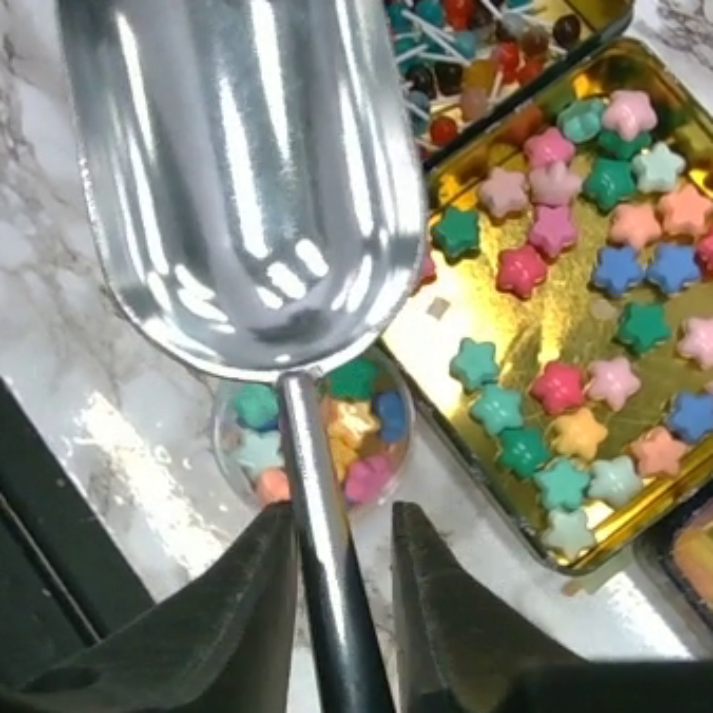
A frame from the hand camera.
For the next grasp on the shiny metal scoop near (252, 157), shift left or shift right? left
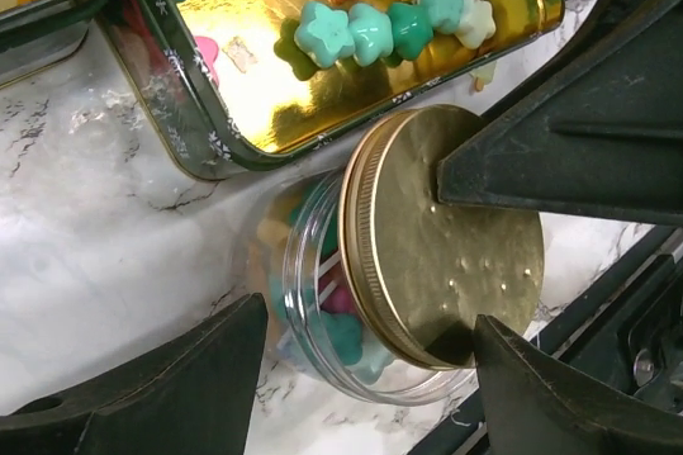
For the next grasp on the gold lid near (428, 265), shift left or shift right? right
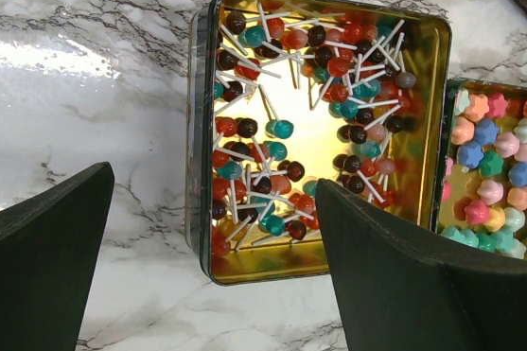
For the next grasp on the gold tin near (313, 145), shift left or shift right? right
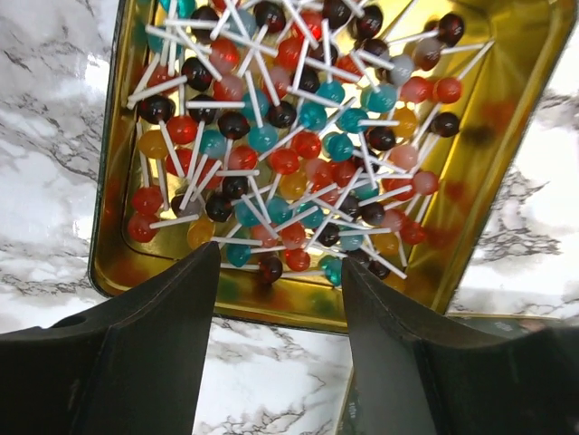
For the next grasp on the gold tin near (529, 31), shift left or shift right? right
